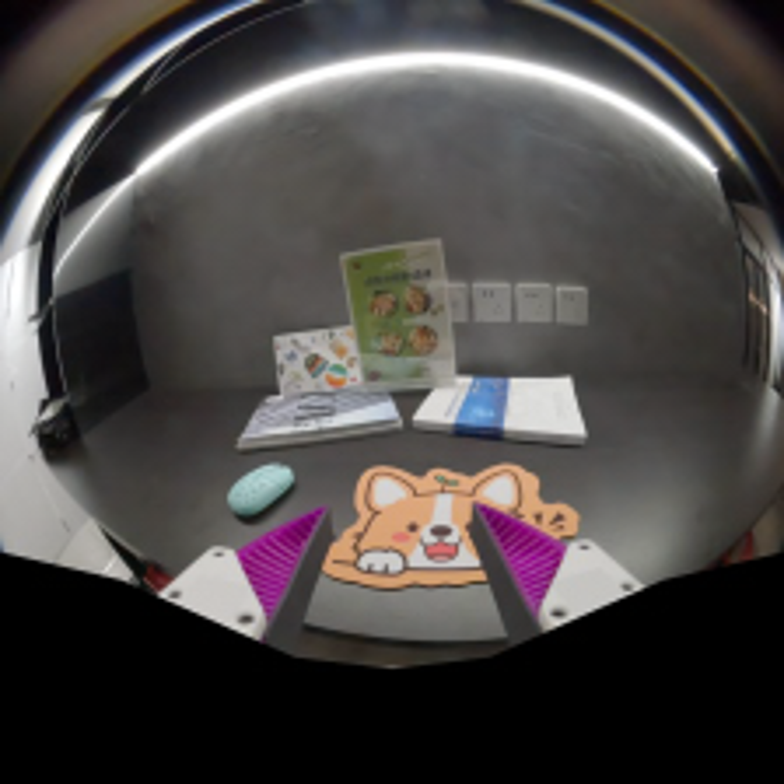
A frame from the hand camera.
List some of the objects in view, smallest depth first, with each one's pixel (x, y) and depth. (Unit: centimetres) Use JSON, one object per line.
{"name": "corgi shaped mat", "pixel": [407, 530], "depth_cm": 30.9}
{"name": "teal computer mouse", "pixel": [264, 484], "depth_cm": 35.7}
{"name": "white book", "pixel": [544, 411], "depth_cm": 49.8}
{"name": "white book", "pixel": [278, 421], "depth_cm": 57.3}
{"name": "green menu sign", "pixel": [397, 295], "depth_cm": 60.8}
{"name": "white wall socket", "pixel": [572, 302], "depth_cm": 61.5}
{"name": "white wall socket", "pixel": [533, 302], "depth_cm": 63.5}
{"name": "white wall socket", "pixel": [491, 302], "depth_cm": 65.1}
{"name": "white wall socket", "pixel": [456, 292], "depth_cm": 65.8}
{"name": "white patterned card", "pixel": [323, 358], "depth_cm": 72.2}

